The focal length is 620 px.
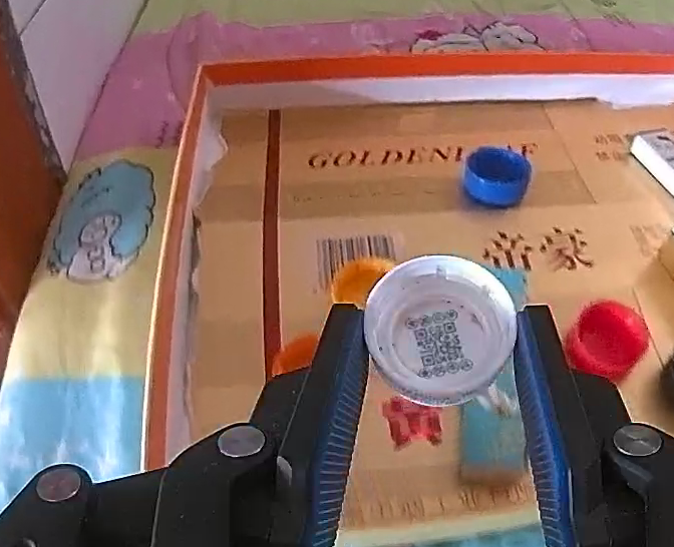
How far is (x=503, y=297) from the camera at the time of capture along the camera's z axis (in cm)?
12.3

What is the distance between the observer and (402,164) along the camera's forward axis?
28.9cm

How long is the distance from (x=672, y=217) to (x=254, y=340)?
0.648 ft

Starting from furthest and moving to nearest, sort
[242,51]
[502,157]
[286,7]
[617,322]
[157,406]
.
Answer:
[286,7]
[242,51]
[502,157]
[617,322]
[157,406]

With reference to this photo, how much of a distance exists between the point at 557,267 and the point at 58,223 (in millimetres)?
232

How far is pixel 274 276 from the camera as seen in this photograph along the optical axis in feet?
0.808

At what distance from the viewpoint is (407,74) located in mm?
307

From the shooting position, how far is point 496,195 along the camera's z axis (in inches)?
10.30

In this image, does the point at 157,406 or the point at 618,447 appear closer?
the point at 618,447

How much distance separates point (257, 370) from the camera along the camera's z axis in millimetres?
225

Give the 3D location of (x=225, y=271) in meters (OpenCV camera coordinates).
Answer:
(-0.045, 0.000, 0.247)

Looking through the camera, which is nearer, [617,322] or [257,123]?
[617,322]

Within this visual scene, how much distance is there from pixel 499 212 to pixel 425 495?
5.12 inches

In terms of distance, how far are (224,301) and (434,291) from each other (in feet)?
0.433

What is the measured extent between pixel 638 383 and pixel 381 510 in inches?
4.26

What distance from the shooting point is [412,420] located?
0.213 metres

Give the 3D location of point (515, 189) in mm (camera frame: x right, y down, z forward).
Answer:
(77, -36, 260)

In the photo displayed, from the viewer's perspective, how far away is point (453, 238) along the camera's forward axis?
256 mm

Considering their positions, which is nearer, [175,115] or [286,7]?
[175,115]

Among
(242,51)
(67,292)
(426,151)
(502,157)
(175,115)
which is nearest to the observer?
(67,292)

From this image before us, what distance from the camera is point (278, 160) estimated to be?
29.4cm

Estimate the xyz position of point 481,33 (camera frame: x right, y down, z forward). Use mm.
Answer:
(92, -155, 372)

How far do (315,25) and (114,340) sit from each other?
0.249 metres
